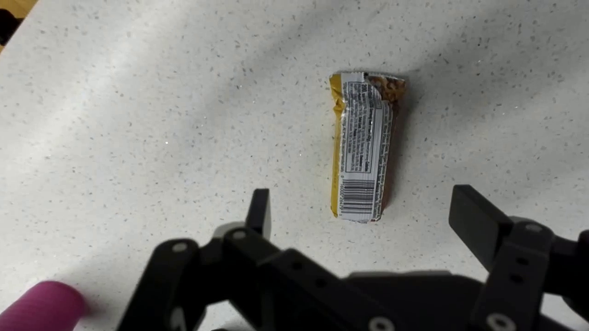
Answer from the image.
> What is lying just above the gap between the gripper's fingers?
It looks like a snack bar in a wrapper.
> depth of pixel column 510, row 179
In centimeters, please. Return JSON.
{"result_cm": 28.7}
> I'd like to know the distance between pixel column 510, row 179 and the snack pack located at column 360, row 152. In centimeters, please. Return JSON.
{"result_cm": 14.1}
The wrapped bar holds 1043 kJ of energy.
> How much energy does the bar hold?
1043 kJ
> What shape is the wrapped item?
A long, narrow rectangle
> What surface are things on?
They are on a pale, speckled tabletop or counter.
